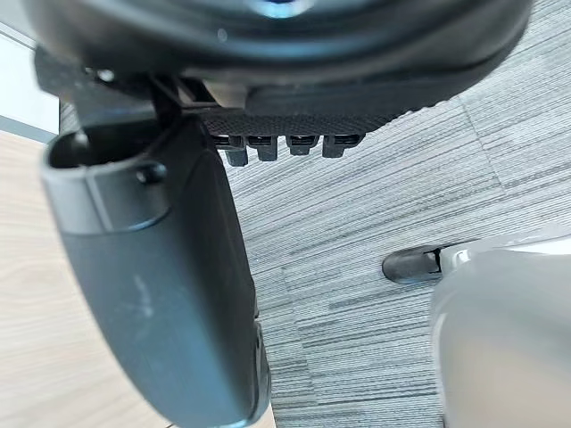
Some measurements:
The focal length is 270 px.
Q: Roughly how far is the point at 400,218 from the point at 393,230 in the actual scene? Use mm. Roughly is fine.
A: 31 mm
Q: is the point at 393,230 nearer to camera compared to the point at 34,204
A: no
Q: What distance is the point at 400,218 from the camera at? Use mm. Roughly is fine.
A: 579 mm
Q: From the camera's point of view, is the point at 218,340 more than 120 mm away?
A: no
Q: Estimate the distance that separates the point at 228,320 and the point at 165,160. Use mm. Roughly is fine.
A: 44 mm
